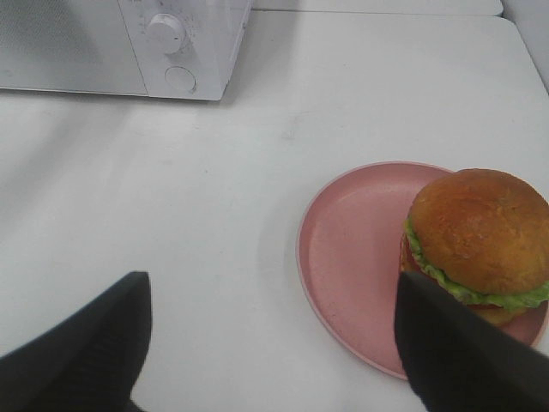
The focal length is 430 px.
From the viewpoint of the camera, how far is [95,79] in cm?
52.1

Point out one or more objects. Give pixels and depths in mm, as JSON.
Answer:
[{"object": "round pink plate", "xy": [360, 249], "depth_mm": 387}, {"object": "burger", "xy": [478, 236], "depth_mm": 283}]

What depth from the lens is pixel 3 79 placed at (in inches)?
21.16

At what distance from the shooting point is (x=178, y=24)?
0.443 metres

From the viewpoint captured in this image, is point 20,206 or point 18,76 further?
point 18,76

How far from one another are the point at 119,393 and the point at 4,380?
3.4cm

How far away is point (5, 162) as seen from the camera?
48.7 centimetres

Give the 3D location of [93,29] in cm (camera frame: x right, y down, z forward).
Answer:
(-19.6, -17.2, 46.6)

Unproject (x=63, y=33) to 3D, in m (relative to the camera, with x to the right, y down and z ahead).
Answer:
(-0.232, -0.171, 0.475)

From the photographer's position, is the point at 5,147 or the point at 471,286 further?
the point at 5,147

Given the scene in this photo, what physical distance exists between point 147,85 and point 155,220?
18.4 cm

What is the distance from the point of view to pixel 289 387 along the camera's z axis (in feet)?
1.055

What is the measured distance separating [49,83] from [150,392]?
399 millimetres

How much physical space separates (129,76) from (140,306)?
0.456 metres

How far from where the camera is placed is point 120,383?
97 mm

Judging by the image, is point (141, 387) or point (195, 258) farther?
point (195, 258)

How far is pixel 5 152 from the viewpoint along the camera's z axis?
49.7 cm

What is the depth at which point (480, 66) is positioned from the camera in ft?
1.886
